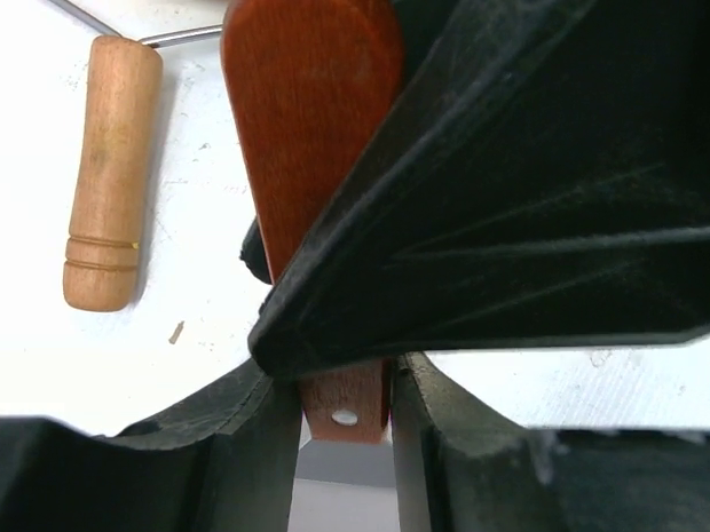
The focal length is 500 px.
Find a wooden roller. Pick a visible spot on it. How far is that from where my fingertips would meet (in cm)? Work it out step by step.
Where the fingertips would meet: pixel (347, 337), depth ≈ 14.9 cm
Wooden roller: pixel (126, 62), depth ≈ 20.3 cm
Ahead = object depth - fingertip depth = 20.3 - 14.9 = 5.4 cm
Right of the fingertips ≈ -9.4 cm
Down from the fingertips ≈ -10.7 cm
Straight-line distance = √(ahead² + right² + down²) = √(5.4² + (-9.4)² + (-10.7)²) = 15.2 cm
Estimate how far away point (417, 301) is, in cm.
7.5
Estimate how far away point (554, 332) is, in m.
0.08
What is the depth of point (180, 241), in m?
0.24
